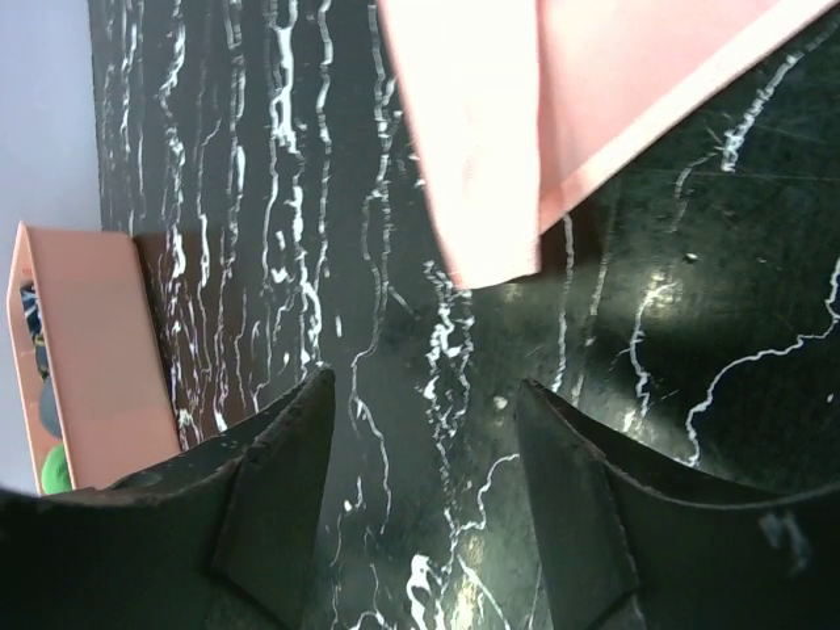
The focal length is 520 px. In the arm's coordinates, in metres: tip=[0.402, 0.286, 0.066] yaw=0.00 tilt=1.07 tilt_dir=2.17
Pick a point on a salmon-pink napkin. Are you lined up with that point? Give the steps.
Salmon-pink napkin: pixel (532, 97)
Where the gripper would land if lowered vertically: (515, 369)
Offset right in the picture ≈ 0.017 m
Offset up in the picture ≈ 0.086 m
Picture right, in the arm's axes = (cos(yaw), sin(yaw)) = (cos(0.00), sin(0.00)) = (1.000, 0.000)
Picture up, in the arm's axes = (-sin(yaw), cos(yaw)) = (0.000, 1.000)
Move = offset right × picture right + offset up × picture up = 0.017 × (1.000, 0.000) + 0.086 × (0.000, 1.000) = (0.017, 0.086) m
Target = tip + move = (0.402, 0.286) + (0.017, 0.086) = (0.419, 0.372) m
Length of the move = √(0.017² + 0.086²) = 0.088 m
Lined up (within 0.02 m)? 0.088 ≥ 0.02, so no
